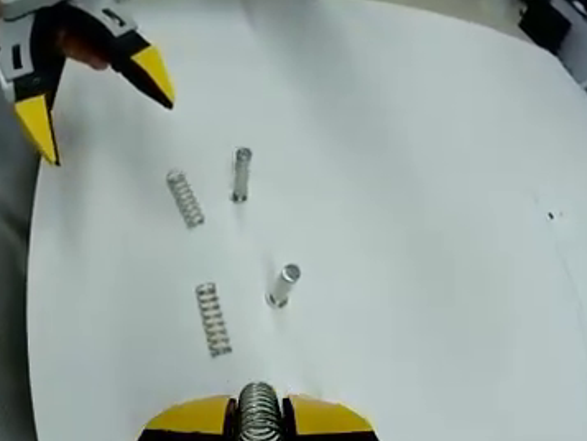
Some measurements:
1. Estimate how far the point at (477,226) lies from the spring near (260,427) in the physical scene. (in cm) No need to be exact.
32 centimetres.
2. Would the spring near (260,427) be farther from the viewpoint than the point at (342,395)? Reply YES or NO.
NO.
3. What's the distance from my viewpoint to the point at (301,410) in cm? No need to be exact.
9 centimetres.
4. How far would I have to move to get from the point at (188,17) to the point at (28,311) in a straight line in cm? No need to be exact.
45 centimetres.
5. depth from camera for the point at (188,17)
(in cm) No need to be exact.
44 centimetres.
